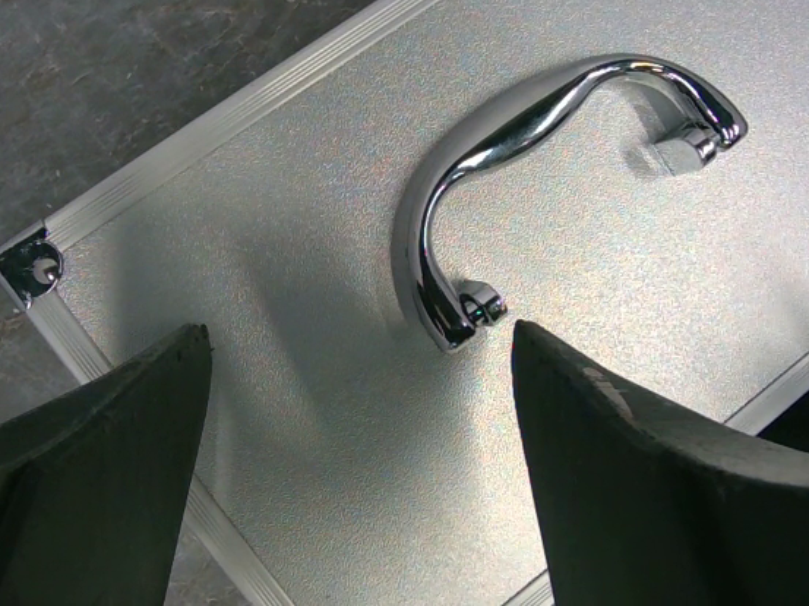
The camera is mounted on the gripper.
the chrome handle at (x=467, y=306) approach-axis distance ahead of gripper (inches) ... 0.4
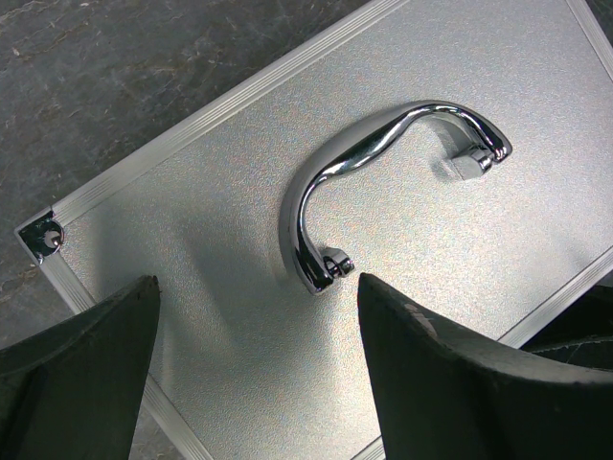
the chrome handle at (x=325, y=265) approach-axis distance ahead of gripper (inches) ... 0.4
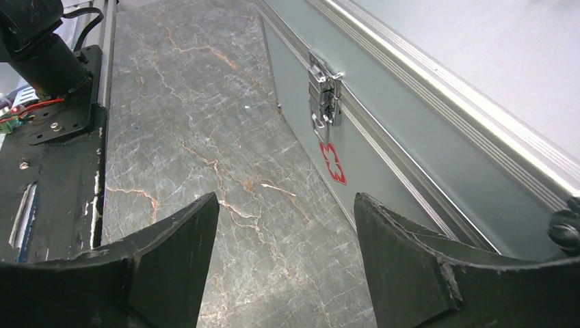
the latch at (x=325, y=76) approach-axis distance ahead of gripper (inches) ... 2.1
